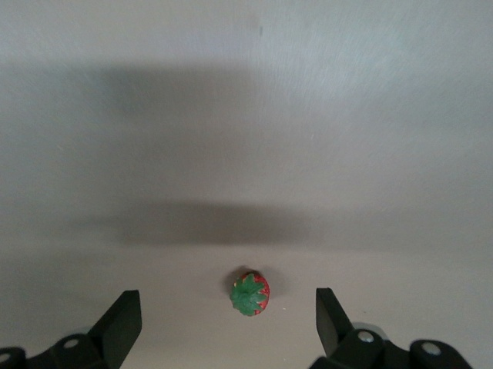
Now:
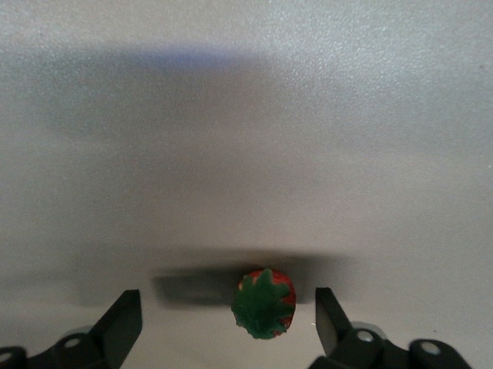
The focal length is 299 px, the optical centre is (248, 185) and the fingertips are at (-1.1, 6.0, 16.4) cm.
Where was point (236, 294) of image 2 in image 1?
[232, 288]
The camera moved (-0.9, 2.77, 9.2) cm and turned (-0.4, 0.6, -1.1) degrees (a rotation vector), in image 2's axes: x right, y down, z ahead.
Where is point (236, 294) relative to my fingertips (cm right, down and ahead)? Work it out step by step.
In image 1: (232, 288)
Lens distortion: small
With the camera's turn undone = (232, 288) rotated by (0.4, -0.6, 1.1) degrees = (227, 285)
Shift in x = 227 − 236 = -9 px, too small to triangulate
Estimated depth ≈ 14.3 cm
Right of the camera = (x − centre x) × depth / focal length = (236 − 248) × 14.3 / 299 = -0.6 cm
Down from the camera = (y − centre y) × depth / focal length = (294 − 185) × 14.3 / 299 = 5.2 cm
Offset = (right, down, depth) − fingertips = (-0.6, 5.2, 14.3) − (-1.1, 6.0, 16.4) = (0.5, -0.8, -2.1) cm
Between the fingers? yes
